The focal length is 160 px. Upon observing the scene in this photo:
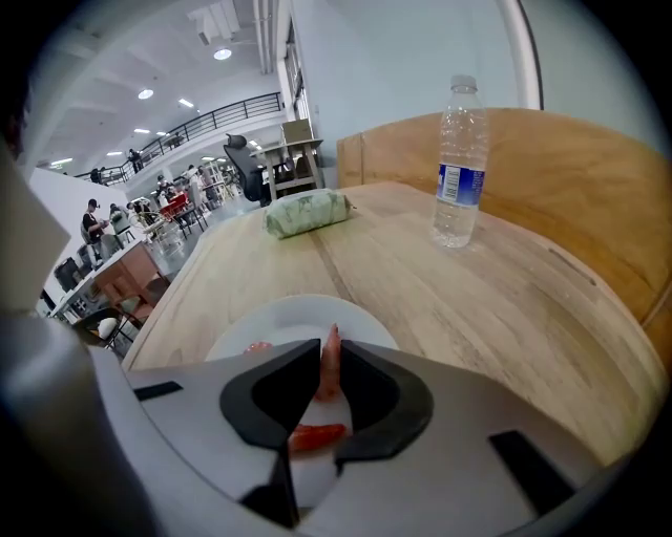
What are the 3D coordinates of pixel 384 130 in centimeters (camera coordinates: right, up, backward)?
(23.9, 62.7, -59.5)

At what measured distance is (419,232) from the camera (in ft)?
0.826

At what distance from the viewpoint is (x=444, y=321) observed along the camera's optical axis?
0.392 ft

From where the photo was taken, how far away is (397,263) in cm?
19.4

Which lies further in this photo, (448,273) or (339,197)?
(339,197)

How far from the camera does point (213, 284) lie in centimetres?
20.9

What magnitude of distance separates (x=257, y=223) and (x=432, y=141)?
0.622 meters

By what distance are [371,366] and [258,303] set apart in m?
0.146

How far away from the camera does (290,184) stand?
4.193 feet

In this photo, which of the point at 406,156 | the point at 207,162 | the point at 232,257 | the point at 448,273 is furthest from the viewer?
the point at 207,162

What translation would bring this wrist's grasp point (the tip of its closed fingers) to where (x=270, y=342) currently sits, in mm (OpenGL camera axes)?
(-50, -17, -21)

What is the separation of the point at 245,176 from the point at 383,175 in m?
1.530

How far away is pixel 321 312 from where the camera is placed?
0.141m

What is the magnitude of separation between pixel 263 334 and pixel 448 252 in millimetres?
250

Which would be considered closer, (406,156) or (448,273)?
(448,273)

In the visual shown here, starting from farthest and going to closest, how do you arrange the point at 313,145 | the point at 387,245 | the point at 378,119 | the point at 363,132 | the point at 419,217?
the point at 313,145 → the point at 363,132 → the point at 378,119 → the point at 419,217 → the point at 387,245

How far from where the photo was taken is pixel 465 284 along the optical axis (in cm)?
14.5

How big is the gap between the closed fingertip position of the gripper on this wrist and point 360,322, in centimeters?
3.5

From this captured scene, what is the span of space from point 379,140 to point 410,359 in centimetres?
90.8

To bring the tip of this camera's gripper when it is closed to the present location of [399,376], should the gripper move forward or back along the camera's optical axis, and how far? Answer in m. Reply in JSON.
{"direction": "back", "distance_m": 0.048}

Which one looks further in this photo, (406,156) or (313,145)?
(313,145)

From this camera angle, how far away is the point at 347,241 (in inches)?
10.09

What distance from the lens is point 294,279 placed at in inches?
7.76

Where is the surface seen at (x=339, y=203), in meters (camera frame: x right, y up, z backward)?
(0.011, 0.118, -0.299)

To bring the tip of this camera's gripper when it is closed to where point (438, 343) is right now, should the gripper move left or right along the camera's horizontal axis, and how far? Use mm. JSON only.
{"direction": "right", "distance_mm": 91}

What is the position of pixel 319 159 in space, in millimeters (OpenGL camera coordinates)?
(-189, 1390, -1888)

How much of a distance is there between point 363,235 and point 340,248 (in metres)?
0.053
